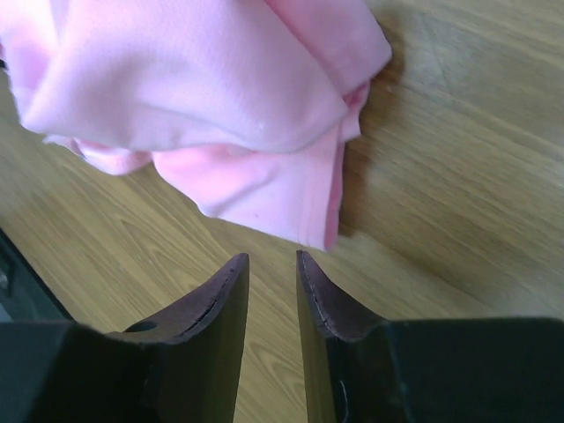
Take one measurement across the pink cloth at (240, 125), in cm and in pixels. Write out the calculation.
True size ≈ 13.4 cm
Opposite edges: (22, 125), (359, 125)
Apparent size = 359 - 22 = 337 px
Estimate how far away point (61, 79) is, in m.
0.109
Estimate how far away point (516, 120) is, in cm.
13.7
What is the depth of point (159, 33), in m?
0.095
